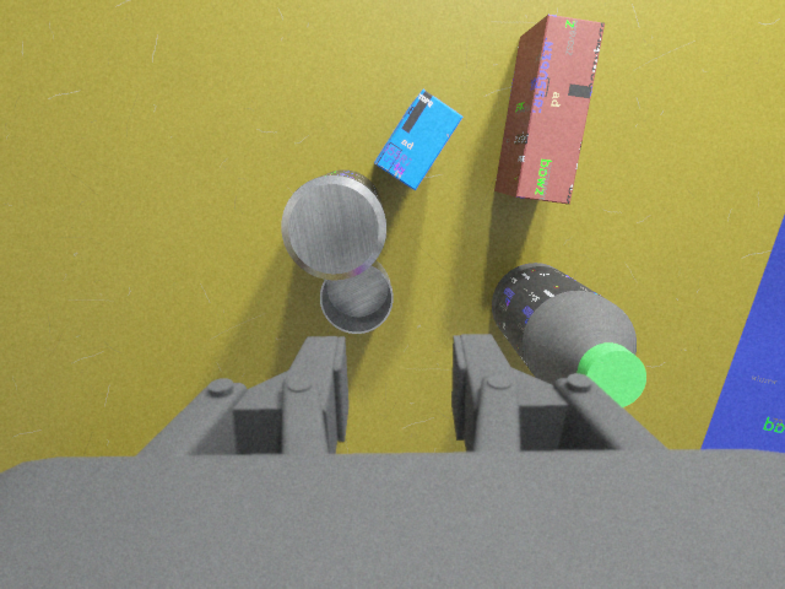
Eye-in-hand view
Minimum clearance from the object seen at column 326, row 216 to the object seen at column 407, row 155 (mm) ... 12mm
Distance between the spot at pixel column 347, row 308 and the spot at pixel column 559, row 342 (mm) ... 170mm
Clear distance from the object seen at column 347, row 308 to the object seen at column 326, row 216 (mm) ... 6mm
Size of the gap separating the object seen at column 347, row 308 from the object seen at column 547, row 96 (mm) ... 94mm
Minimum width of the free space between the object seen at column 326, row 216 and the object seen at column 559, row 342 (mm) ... 98mm
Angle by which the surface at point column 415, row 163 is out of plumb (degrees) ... 90 deg
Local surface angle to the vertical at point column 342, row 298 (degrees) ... 90 deg
